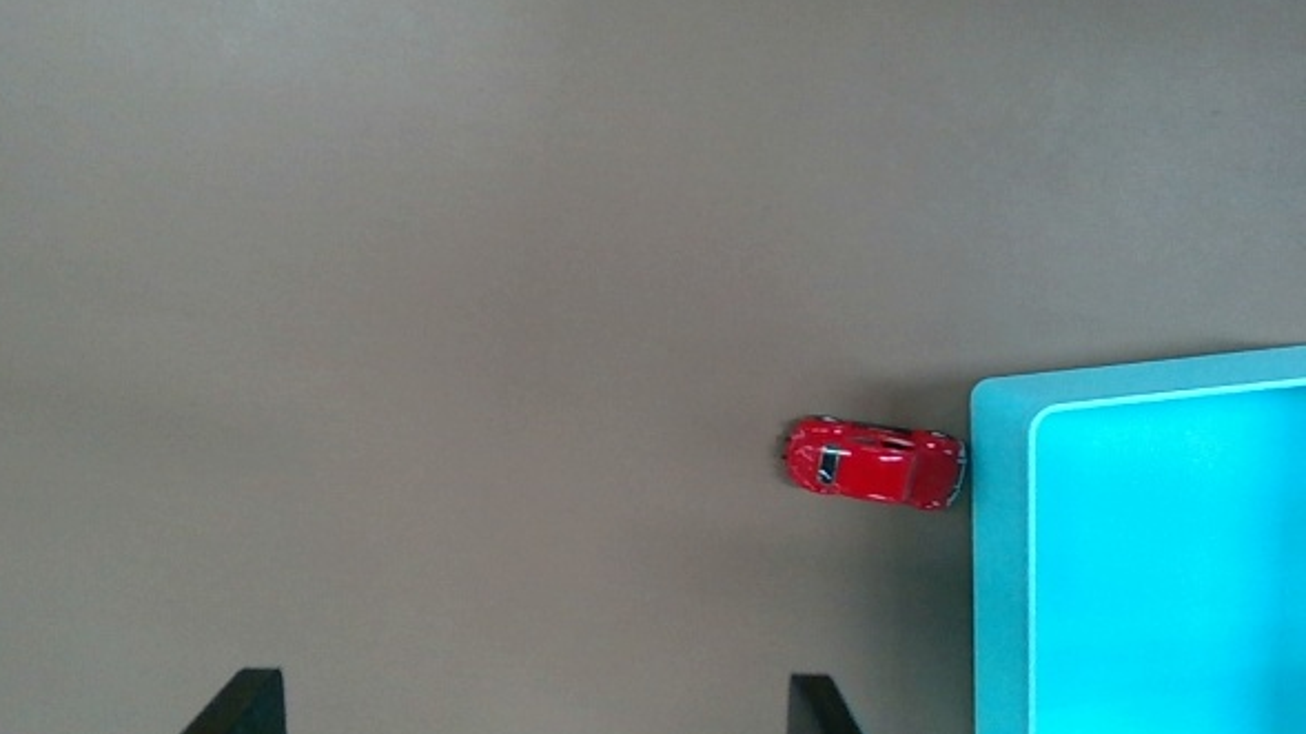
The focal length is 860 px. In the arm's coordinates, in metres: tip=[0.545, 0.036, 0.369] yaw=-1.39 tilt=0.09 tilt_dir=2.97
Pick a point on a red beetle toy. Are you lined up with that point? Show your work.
Red beetle toy: pixel (874, 464)
Going straight down, the gripper lands at: (596, 359)
Gap right in the picture ≈ 0.166 m
Gap up in the picture ≈ -0.060 m
Picture right, in the arm's axes = (cos(yaw), sin(yaw)) = (cos(-1.39), sin(-1.39)) = (0.180, -0.984)
Picture up, in the arm's axes = (-sin(yaw), cos(yaw)) = (0.984, 0.180)
Move = gap right × picture right + gap up × picture up = 0.166 × (0.180, -0.984) + (-0.060) × (0.984, 0.180) = (-0.029, -0.174) m
Target = tip + move = (0.545, 0.036) + (-0.029, -0.174) = (0.516, -0.138) m
Distance to move = √((-0.029)² + (-0.174)²) = 0.176 m
Lined up (within 0.02 m)? 0.176 ≥ 0.02, so no
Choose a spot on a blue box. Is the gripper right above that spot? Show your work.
Blue box: pixel (1003, 599)
Going straight down, the gripper lands at: (596, 359)
Gap right in the picture ≈ 0.239 m
Gap up in the picture ≈ -0.136 m
Picture right, in the arm's axes = (cos(yaw), sin(yaw)) = (cos(-1.39), sin(-1.39)) = (0.180, -0.984)
Picture up, in the arm's axes = (-sin(yaw), cos(yaw)) = (0.984, 0.180)
Move = gap right × picture right + gap up × picture up = 0.239 × (0.180, -0.984) + (-0.136) × (0.984, 0.180) = (-0.091, -0.260) m
Target = tip + move = (0.545, 0.036) + (-0.091, -0.260) = (0.454, -0.224) m
Distance to move = √((-0.091)² + (-0.260)²) = 0.275 m
Lined up (within 0.02 m)? 0.275 ≥ 0.02, so no
